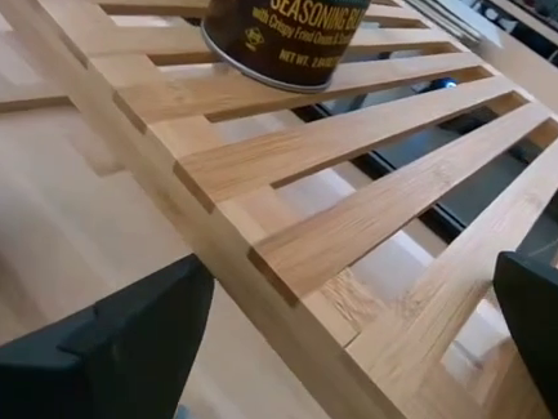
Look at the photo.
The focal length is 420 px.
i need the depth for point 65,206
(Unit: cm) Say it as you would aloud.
twenty-seven centimetres
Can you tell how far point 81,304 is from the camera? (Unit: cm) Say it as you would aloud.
twenty-four centimetres
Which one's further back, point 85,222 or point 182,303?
point 85,222
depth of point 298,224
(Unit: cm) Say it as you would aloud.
eight centimetres
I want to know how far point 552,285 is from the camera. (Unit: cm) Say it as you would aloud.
eight centimetres
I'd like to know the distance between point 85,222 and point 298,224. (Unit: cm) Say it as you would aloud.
twenty-two centimetres
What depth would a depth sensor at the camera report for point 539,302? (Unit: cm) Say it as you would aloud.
eight centimetres
